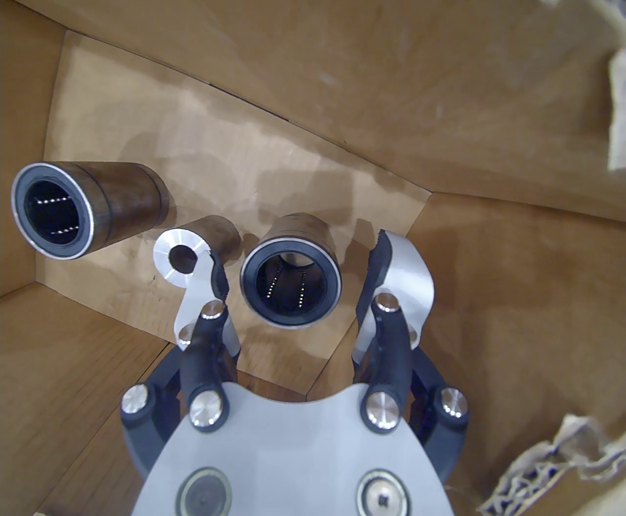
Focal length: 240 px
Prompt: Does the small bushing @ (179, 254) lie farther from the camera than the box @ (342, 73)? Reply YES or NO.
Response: YES

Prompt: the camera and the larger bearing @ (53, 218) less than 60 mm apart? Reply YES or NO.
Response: NO

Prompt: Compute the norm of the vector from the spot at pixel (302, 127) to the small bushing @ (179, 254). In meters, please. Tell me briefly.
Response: The spot at pixel (302, 127) and the small bushing @ (179, 254) sit about 0.114 m from each other.

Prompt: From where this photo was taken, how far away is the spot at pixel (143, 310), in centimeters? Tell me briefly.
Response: The spot at pixel (143, 310) is at a depth of 20.8 cm.

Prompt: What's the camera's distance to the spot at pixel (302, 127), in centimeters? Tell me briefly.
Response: The spot at pixel (302, 127) sits 15.4 cm from the camera.

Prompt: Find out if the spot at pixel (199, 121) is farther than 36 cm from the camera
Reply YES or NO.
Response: NO

